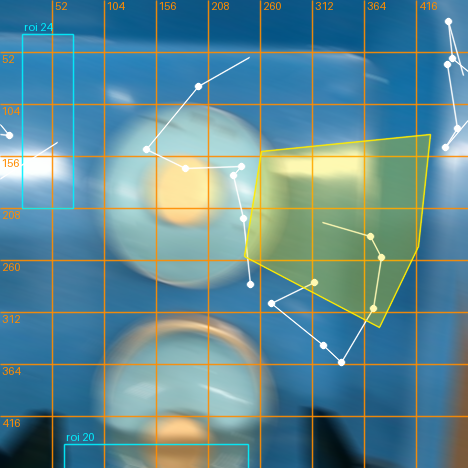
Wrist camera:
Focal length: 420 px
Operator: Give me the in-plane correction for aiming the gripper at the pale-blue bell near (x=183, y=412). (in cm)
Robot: Right 0.2cm and up 1.7cm.
